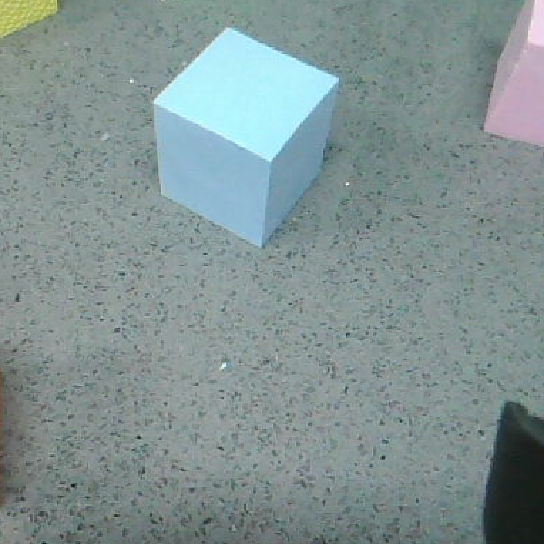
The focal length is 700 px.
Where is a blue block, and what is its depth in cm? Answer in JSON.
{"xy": [242, 117], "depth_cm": 29.6}
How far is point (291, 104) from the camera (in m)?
0.301
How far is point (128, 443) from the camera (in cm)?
28.2
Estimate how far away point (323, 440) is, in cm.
28.6
